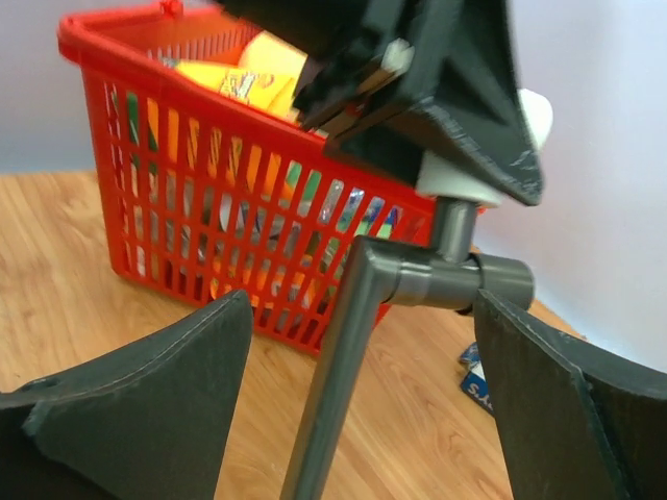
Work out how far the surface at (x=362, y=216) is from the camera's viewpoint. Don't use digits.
Three hundred thirty-two millimetres

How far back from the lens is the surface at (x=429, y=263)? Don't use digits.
One hundred eighty millimetres

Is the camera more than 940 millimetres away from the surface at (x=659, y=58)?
Nope

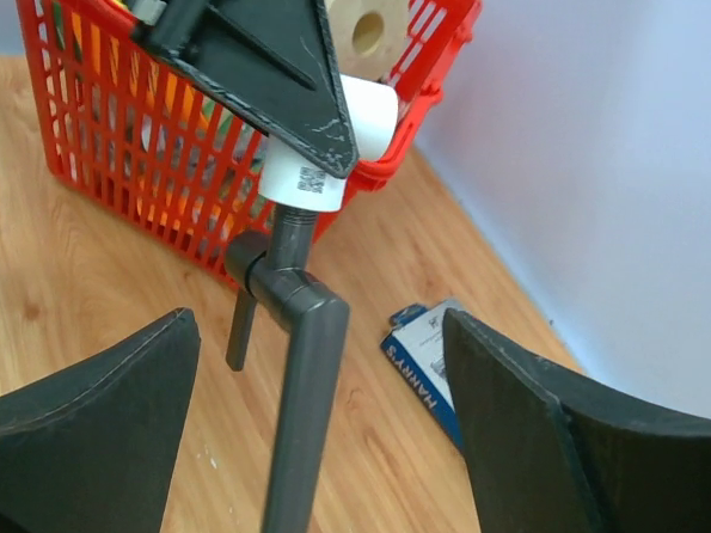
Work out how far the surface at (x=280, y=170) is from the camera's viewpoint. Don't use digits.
Two hundred twelve millimetres

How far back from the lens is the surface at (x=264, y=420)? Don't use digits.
Four hundred fifty-two millimetres

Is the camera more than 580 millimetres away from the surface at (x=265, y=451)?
Nope

